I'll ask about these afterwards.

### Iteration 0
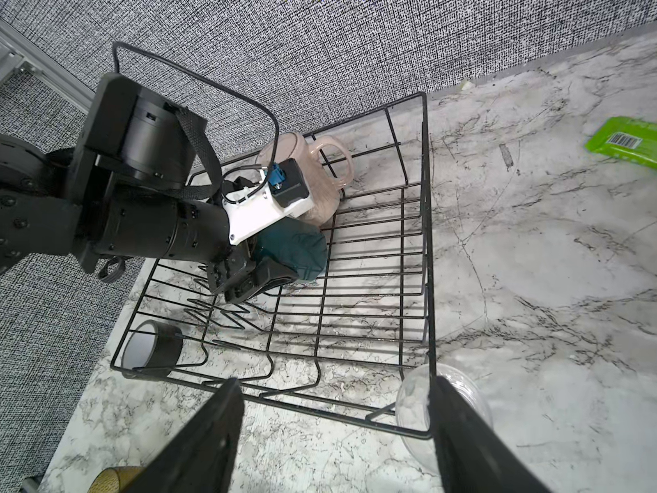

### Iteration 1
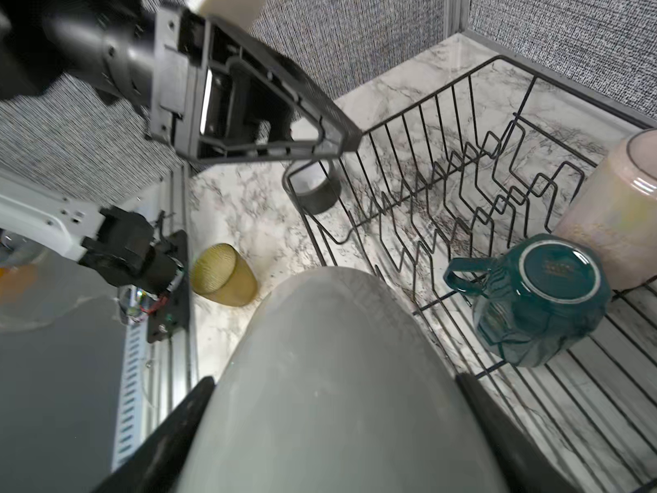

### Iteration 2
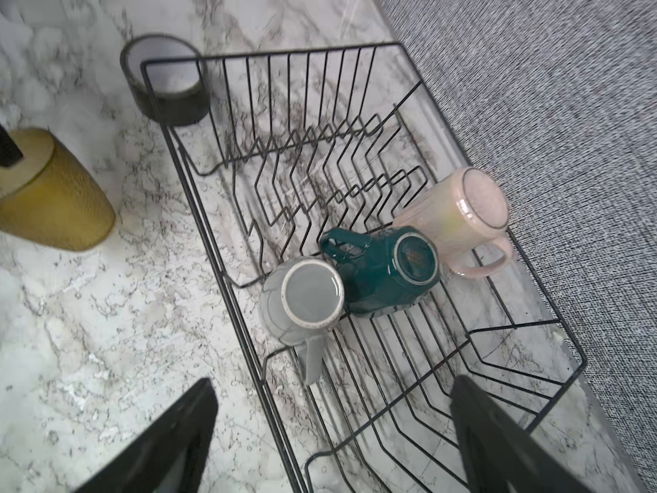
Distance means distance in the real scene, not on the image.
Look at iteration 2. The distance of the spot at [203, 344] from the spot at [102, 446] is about 10.8 cm.
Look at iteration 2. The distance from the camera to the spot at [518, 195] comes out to 47.6 cm.
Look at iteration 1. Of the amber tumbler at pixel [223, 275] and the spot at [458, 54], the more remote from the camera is the spot at [458, 54].
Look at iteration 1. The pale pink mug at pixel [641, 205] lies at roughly 20.5 cm from the camera.
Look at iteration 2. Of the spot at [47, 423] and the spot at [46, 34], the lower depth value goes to the spot at [47, 423].
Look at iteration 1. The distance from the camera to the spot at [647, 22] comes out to 35.3 cm.
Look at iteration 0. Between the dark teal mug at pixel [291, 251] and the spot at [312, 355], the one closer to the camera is the dark teal mug at pixel [291, 251].
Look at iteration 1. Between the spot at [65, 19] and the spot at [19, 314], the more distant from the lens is the spot at [19, 314].
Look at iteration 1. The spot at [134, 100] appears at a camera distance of 17.8 cm.
